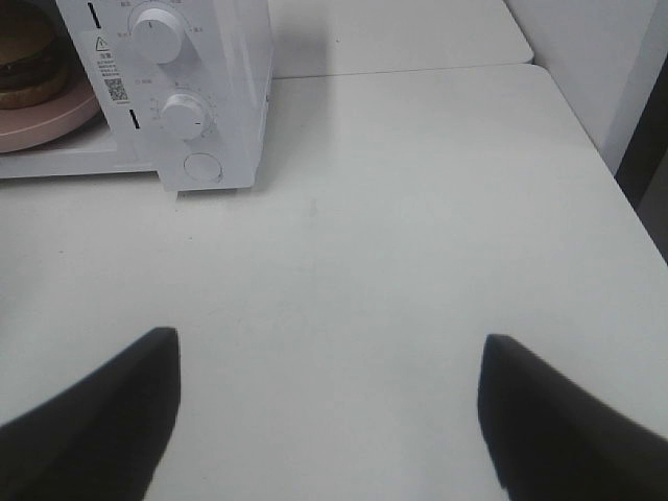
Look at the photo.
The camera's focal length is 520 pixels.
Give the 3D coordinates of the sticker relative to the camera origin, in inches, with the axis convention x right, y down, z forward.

[-7.3, -5.8, 16.1]

